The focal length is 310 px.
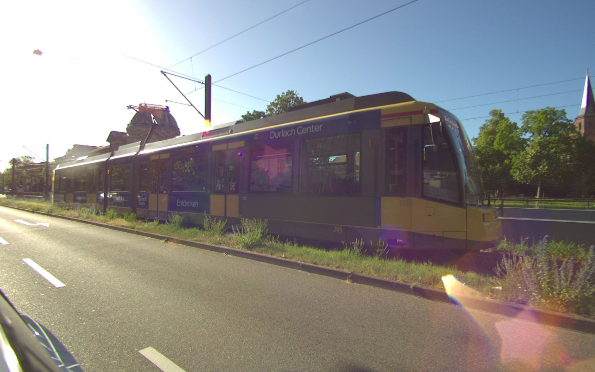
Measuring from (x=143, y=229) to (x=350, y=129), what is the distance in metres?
7.75

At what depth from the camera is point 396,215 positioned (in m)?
5.83

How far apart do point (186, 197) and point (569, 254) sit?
32.8 ft

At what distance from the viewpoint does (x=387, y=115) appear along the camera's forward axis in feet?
19.7

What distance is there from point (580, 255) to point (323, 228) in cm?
500

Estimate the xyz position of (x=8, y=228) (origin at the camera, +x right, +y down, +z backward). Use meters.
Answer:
(-11.62, 1.71, -12.63)

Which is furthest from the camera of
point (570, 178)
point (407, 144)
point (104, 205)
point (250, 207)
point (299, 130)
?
point (570, 178)

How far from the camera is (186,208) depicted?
10.3 metres

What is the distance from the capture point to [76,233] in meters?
10.7

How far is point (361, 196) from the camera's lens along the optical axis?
6.18m

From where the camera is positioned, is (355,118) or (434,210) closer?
(434,210)

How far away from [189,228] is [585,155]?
2609 inches

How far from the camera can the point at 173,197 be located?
429 inches

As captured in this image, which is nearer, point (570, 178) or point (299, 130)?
point (299, 130)

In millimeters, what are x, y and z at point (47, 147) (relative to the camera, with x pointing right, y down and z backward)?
(-31714, -4671, -40005)

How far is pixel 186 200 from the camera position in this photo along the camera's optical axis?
33.8ft

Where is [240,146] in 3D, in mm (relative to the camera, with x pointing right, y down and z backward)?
(-1477, -1050, -8620)

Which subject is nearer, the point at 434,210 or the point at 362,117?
the point at 434,210

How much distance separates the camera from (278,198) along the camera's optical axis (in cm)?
752

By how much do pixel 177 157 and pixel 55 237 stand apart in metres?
4.49

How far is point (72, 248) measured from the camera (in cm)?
796

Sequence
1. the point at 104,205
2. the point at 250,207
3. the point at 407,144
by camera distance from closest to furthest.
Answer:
the point at 407,144 < the point at 250,207 < the point at 104,205

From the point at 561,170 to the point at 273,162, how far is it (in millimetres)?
30518
